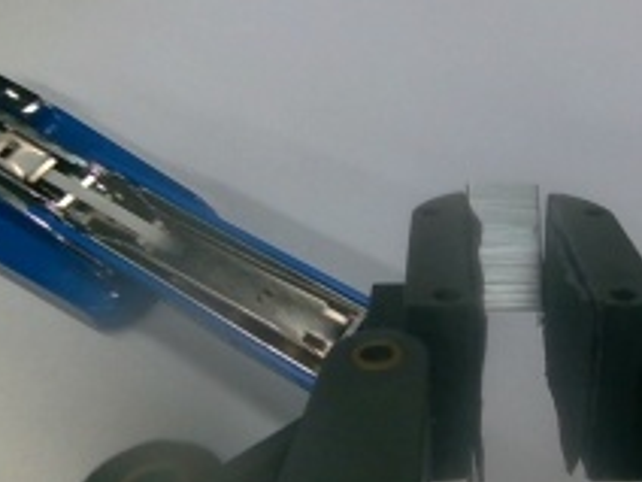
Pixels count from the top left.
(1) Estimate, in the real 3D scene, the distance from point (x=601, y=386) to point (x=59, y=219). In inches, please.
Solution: 7
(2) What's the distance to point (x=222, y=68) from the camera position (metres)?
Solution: 0.27
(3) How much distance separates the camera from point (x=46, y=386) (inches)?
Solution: 8
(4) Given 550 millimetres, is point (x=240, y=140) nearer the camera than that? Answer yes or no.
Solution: yes
